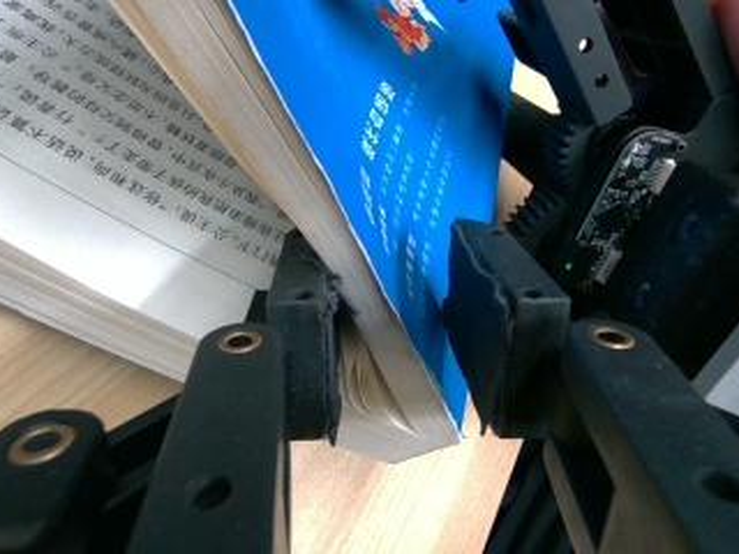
Operator: The spot at column 114, row 222 and the spot at column 578, row 296: which one is nearer to the camera?
Robot: spot at column 114, row 222
Operator: What distance separates the spot at column 412, row 391 from the camera? Report lengths in inches. Round it. Number only.
Robot: 4
Operator: Range to the spot at column 21, row 375? Report lengths in inches. Round it. Number only.
Robot: 4
Operator: What distance separates the spot at column 518, row 492 from the camera? Report lengths in inches. Round it. Number only.
Robot: 8
